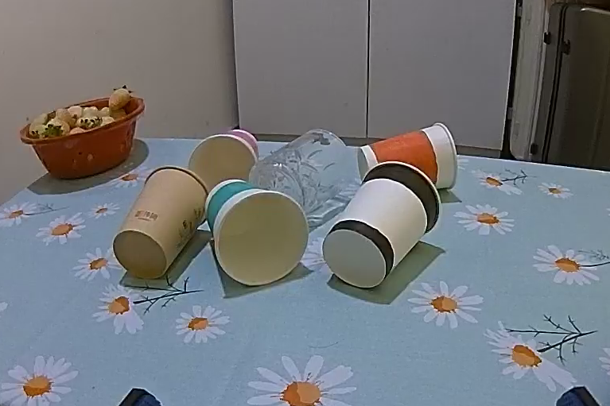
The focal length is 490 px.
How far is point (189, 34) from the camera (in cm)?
140.6
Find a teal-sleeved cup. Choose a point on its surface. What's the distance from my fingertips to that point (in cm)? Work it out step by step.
Where the fingertips would meet: at (358, 395), depth ~ 12.9 cm
Teal-sleeved cup: at (252, 233), depth ~ 36.3 cm
Ahead = object depth - fingertip depth = 36.3 - 12.9 = 23.4 cm
Right of the fingertips ~ -7.8 cm
Down from the fingertips ~ -5.7 cm
Straight-line distance = sqrt(ahead**2 + right**2 + down**2) = sqrt(23.4**2 + (-7.8)**2 + (-5.7)**2) = 25.3 cm
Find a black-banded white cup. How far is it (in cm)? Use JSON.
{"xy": [383, 229], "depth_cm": 35.8}
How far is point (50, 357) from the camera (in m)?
0.301
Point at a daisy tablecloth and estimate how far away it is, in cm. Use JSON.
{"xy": [360, 336], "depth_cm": 33.4}
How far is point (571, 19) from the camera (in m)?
1.042
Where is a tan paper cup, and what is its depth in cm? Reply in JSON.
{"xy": [157, 229], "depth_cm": 36.7}
